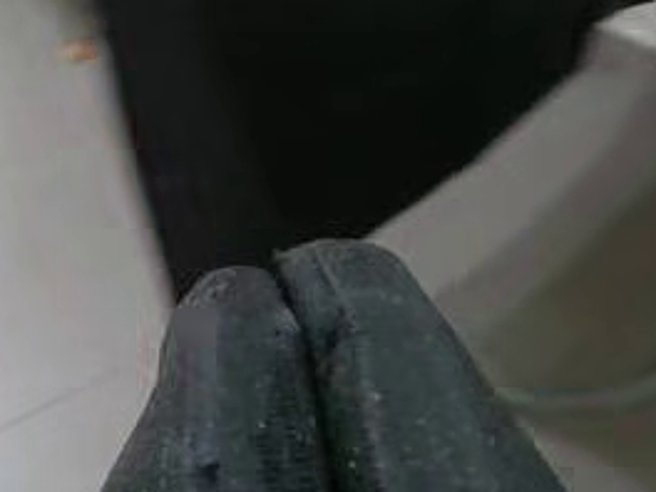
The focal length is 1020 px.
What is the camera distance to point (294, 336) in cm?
8.0

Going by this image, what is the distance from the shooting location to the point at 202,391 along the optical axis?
0.239 feet

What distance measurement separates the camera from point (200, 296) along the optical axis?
0.284 feet

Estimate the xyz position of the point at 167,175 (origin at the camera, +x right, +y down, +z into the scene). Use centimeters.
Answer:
(-14.0, -6.2, 87.4)

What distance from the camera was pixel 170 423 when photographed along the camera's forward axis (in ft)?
0.237

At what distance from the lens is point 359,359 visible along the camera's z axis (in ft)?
0.245

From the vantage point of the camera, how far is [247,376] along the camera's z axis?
0.074 m

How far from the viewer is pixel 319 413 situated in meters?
0.073

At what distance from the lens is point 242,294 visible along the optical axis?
8.5 centimetres

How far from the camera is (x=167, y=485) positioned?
0.219ft
